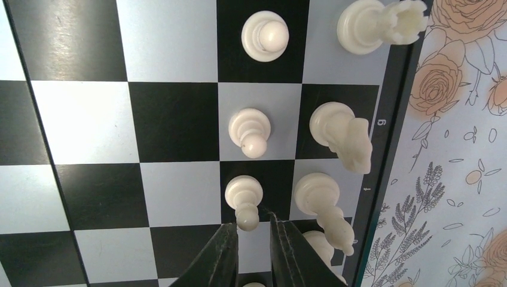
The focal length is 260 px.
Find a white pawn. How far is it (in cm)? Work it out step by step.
Location: (243, 189)
Edges: (226, 200), (258, 204)
Apparent size = sqrt((258 - 226)**2 + (204 - 200)**2) = 32 px
Actual size ~ 1.4 cm
Distance from the camera = focal length * actual size / apparent size = 260 * 1.4 / 32 = 11.4 cm
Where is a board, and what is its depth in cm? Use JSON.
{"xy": [131, 75], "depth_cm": 9.0}
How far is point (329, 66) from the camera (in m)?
0.096
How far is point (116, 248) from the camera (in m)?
0.116
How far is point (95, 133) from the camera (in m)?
0.096
